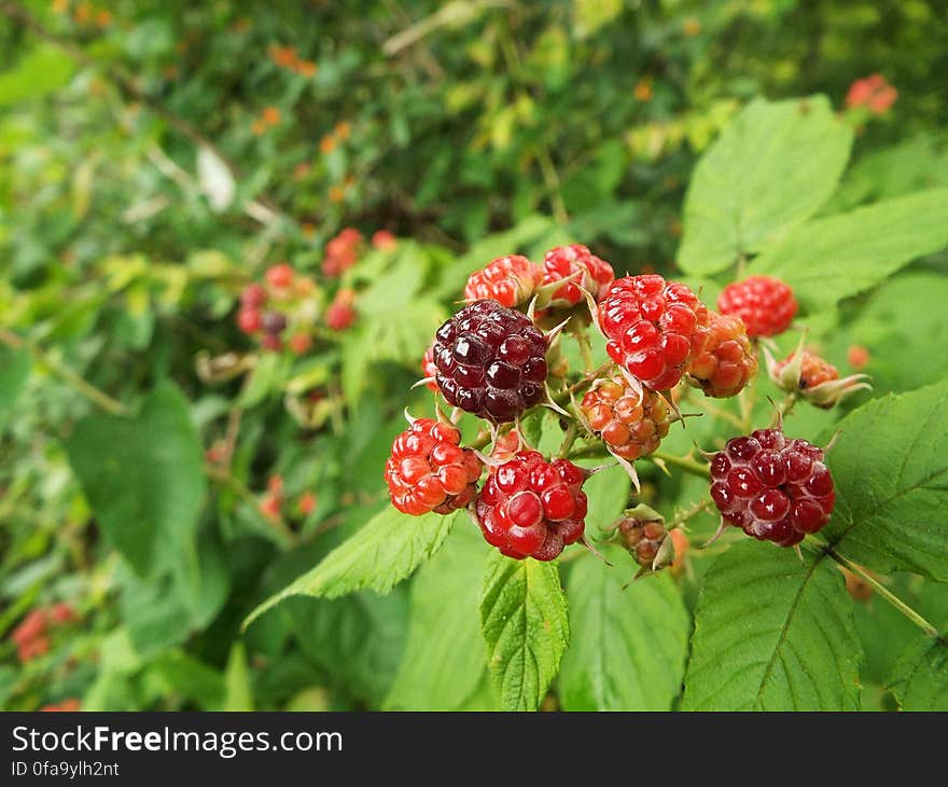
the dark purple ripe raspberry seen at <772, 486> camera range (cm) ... 7
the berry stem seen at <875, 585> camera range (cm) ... 8
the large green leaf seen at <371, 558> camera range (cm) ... 8
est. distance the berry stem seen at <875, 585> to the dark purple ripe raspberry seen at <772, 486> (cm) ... 2
